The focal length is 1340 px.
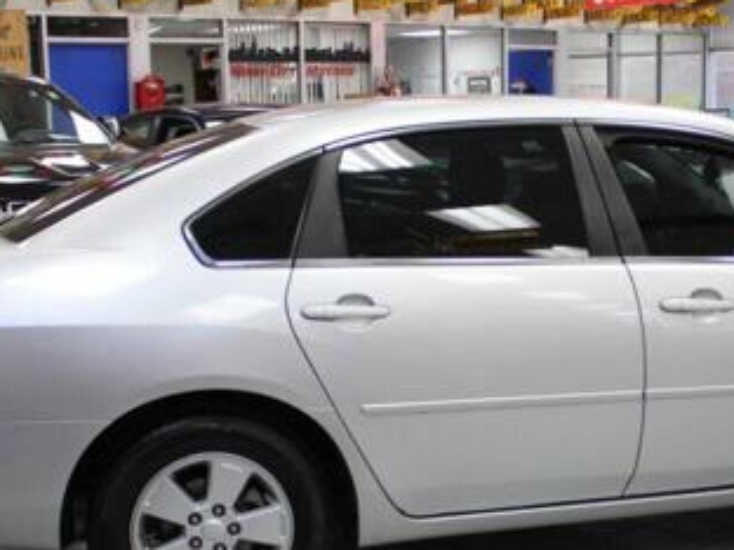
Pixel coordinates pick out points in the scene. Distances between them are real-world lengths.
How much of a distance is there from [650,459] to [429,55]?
16730 mm

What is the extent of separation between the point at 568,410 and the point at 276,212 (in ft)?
3.28

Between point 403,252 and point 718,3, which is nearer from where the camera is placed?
point 403,252

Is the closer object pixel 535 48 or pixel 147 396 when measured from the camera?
pixel 147 396

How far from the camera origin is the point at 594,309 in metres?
3.82

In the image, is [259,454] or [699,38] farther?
[699,38]

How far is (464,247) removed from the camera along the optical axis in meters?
3.84

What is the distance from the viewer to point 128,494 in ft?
11.8

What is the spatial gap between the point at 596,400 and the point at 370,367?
679 mm

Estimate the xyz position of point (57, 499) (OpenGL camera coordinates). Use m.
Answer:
(-0.81, -0.60, -3.61)

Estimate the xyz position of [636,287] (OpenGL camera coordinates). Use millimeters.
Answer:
(786, -36, -3871)

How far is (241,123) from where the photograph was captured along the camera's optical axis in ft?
13.8

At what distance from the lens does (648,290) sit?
3.88m

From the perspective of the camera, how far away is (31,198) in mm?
7192

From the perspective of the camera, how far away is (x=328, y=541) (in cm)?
377

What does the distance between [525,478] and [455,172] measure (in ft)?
3.00

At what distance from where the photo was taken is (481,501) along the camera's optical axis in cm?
385

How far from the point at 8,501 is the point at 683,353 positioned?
192 cm

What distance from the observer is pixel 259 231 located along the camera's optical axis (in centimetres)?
376

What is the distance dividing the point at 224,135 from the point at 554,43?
715 inches

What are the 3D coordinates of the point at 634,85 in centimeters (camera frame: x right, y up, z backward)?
(462, 329, -2312)
